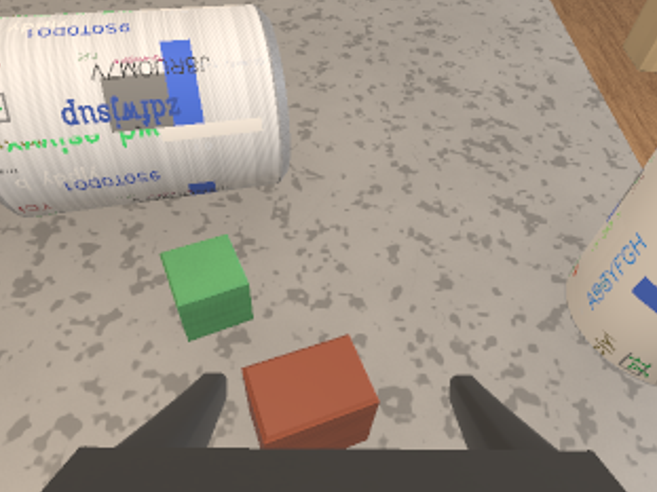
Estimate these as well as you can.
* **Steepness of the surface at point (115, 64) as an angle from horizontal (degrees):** 31 degrees
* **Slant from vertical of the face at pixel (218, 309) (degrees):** 0 degrees
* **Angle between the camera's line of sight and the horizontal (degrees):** 50 degrees
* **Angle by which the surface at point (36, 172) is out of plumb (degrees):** 6 degrees
